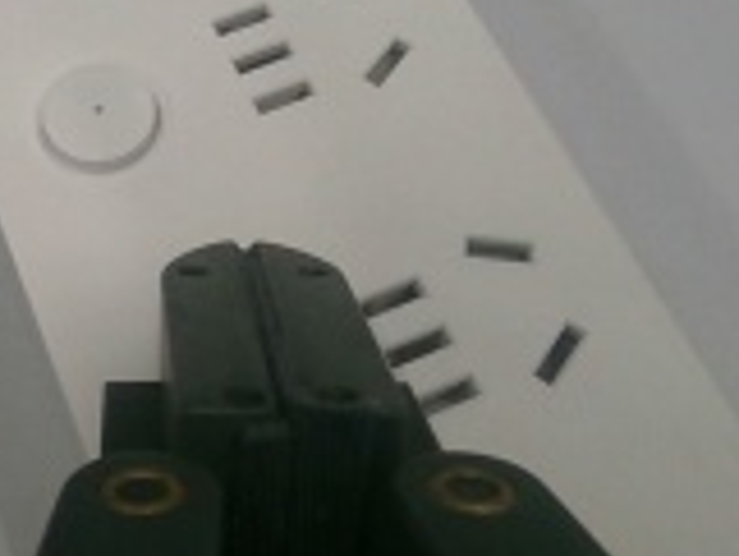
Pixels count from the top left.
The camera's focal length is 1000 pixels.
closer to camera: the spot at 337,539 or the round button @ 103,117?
the spot at 337,539
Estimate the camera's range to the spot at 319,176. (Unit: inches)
4.9 inches
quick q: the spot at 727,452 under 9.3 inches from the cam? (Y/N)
Y
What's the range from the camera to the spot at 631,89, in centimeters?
17.6 centimeters
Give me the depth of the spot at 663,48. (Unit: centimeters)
18.0 centimeters
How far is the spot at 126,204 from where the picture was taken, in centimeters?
11.8 centimeters
